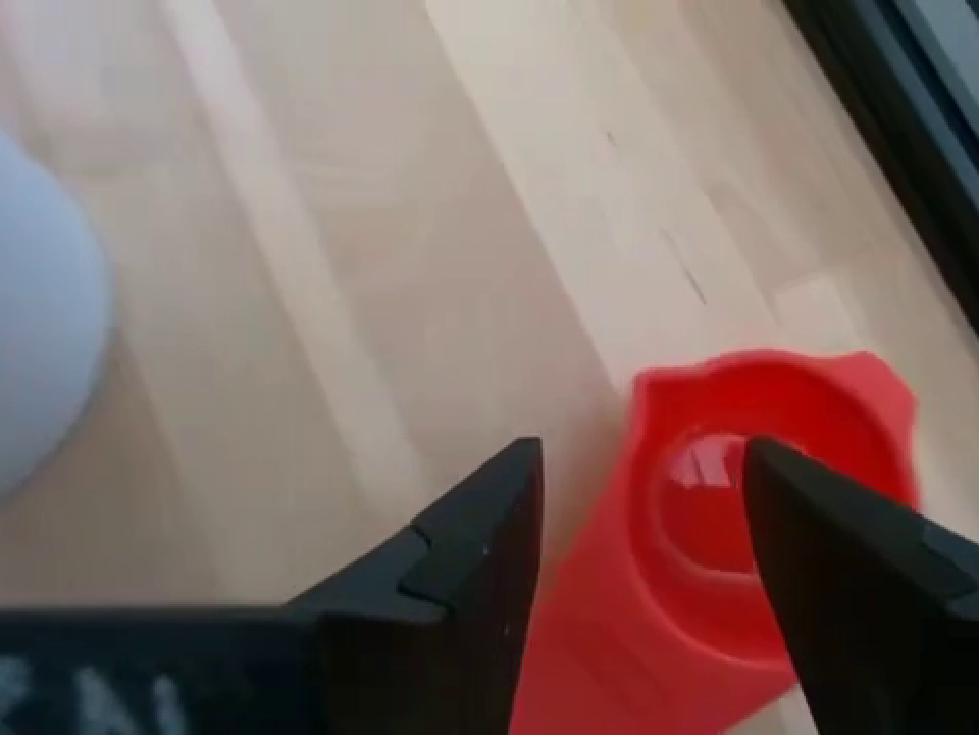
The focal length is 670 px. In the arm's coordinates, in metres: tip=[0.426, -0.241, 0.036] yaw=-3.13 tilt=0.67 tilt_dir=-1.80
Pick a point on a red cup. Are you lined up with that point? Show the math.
Red cup: at (696, 527)
Spot straight below the gripper: (622, 493)
Gap right in the image ≈ 0.018 m
Gap up in the image ≈ -0.006 m
Image right, in the arm's axes = (cos(yaw), sin(yaw)) = (cos(-3.13), sin(-3.13)) = (-1.000, -0.012)
Image up, in the arm's axes = (-sin(yaw), cos(yaw)) = (0.012, -1.000)
Move = gap right · image right + gap up · image up = 0.018 · (-1.000, -0.012) + (-0.006) · (0.012, -1.000) = (-0.018, 0.006) m
New position = tip + move = (0.426, -0.241) + (-0.018, 0.006) = (0.408, -0.235) m
Length of the move = √((-0.018)² + 0.006²) = 0.019 m
Lined up (within 0.02 m)? 0.019 < 0.02, so yes
